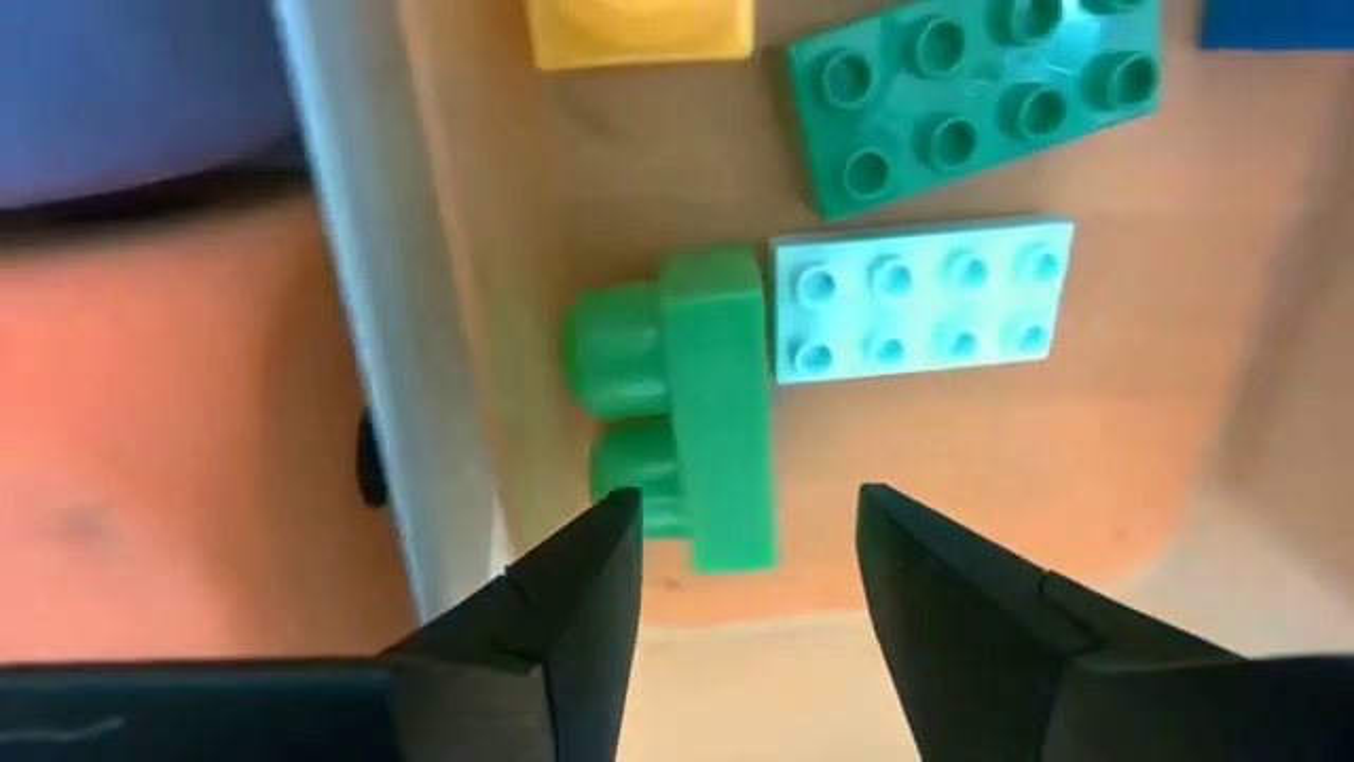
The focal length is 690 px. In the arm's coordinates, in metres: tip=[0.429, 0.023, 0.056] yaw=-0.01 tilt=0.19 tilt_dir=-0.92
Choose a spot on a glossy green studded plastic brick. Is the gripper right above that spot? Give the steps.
Glossy green studded plastic brick: at (688, 403)
Going straight down, the gripper lands at: (717, 417)
Error right in the image ≈ -0.006 m
Error up in the image ≈ 0.003 m
Image right, in the arm's axes = (cos(yaw), sin(yaw)) = (cos(-0.01), sin(-0.01)) = (1.000, -0.010)
Image up, in the arm's axes = (-sin(yaw), cos(yaw)) = (0.010, 1.000)
Move = error right × image right + error up × image up = -0.006 × (1.000, -0.010) + 0.003 × (0.010, 1.000) = (-0.006, 0.003) m
New position = tip + move = (0.429, 0.023) + (-0.006, 0.003) = (0.423, 0.026) m
Length of the move = √((-0.006)² + 0.003²) = 0.007 m
Lined up (within 0.02 m)? 0.007 < 0.02, so yes
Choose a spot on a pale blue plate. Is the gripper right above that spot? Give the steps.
Pale blue plate: at (923, 301)
Going straight down, the gripper lands at: (717, 417)
Error right in the image ≈ 0.046 m
Error up in the image ≈ 0.016 m
Image right, in the arm's axes = (cos(yaw), sin(yaw)) = (cos(-0.01), sin(-0.01)) = (1.000, -0.010)
Image up, in the arm's axes = (-sin(yaw), cos(yaw)) = (0.010, 1.000)
Move = error right × image right + error up × image up = 0.046 × (1.000, -0.010) + 0.016 × (0.010, 1.000) = (0.046, 0.016) m
New position = tip + move = (0.429, 0.023) + (0.046, 0.016) = (0.475, 0.039) m
Length of the move = √(0.046² + 0.016²) = 0.049 m
Lined up (within 0.02 m)? 0.049 ≥ 0.02, so no
